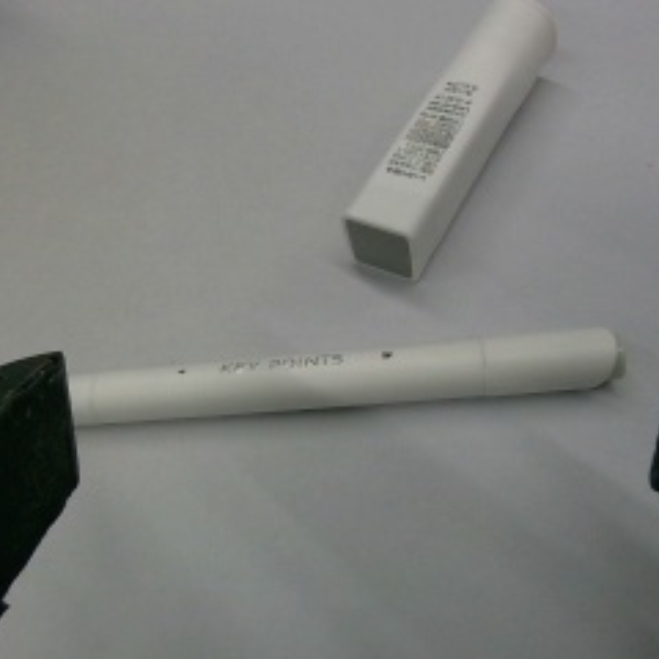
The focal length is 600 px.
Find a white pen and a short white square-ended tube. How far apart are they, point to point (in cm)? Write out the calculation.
White pen: pixel (341, 374), depth: about 13.1 cm
Short white square-ended tube: pixel (454, 130), depth: about 15.0 cm
Difference across the image: about 6.7 cm
Depth difference = 15.0 - 13.1 = 1.9 cm
Distance = sqrt(difference across the image^2 + depth difference^2) = sqrt(6.7^2 + 1.9^2) = 7.0 cm
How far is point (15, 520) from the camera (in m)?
0.074
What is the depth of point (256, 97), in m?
0.209
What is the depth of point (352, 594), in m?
0.116
